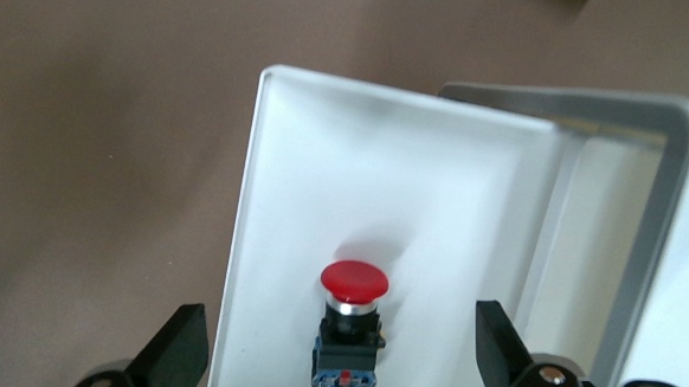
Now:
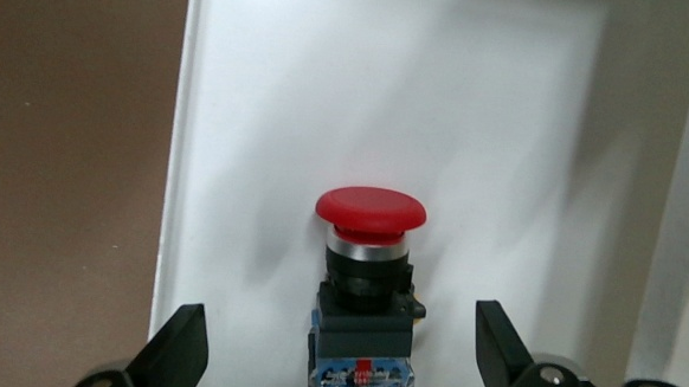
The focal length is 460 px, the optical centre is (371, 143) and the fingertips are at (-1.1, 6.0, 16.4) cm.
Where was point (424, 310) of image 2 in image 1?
[384, 343]
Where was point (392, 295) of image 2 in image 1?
[365, 332]
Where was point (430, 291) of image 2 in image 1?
[389, 330]
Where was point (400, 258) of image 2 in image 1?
[371, 312]
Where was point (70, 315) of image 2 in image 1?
[134, 312]
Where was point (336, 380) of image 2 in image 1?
[328, 382]
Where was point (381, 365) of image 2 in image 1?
[356, 374]
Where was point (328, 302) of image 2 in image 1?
[325, 335]
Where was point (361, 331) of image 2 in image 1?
[344, 355]
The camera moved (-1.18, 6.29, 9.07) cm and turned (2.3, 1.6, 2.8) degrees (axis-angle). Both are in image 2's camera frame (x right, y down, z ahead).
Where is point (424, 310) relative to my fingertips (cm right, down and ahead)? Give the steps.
Match in image 1: (384, 343)
Lens distortion: small
Corrected for the turn = (384, 343) rotated by (-2.3, -1.6, -2.8) degrees = (382, 365)
Disparity in y = 365 - 310 = 55 px
Pixels from centre = 365 - 143 = 222 px
Depth = (focal length * move down - pixels from centre * move ahead) / disparity = (460 * 6.29 - 222 * 9.07) / 55 = (2893.4 - 2013.54) / 55 = 879.86 / 55 = 16.0 cm
Right of the camera = (x - centre x) * depth / focal length = (424 - 371) * 16.0 / 460 = 1.8 cm
Down from the camera = (y - centre y) * depth / focal length = (310 - 143) * 16.0 / 460 = 5.8 cm
Offset = (right, down, depth) - fingertips = (1.8, 5.8, 16.0) - (-1.1, 6.0, 16.4) = (2.9, -0.2, -0.4) cm
If I closed now, would that point be between the fingertips? maybe
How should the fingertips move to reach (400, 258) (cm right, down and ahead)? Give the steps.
Match in image 1: (371, 312)
Lens distortion: small
Corrected for the turn = (371, 312) rotated by (-2.3, -1.6, -2.8) degrees = (367, 333)
Disparity in y = 333 - 258 = 75 px
Pixels from centre = 333 - 143 = 190 px
Depth = (focal length * move down - pixels from centre * move ahead) / disparity = (460 * 6.29 - 190 * 9.07) / 75 = (2893.4 - 1723.3) / 75 = 1170.1 / 75 = 15.6 cm
Right of the camera = (x - centre x) * depth / focal length = (400 - 371) * 15.6 / 460 = 1.0 cm
Down from the camera = (y - centre y) * depth / focal length = (258 - 143) * 15.6 / 460 = 3.9 cm
Offset = (right, down, depth) - fingertips = (1.0, 3.9, 15.6) - (-1.1, 6.0, 16.4) = (2.1, -2.1, -0.8) cm
If I closed now, would that point be between the fingertips? no
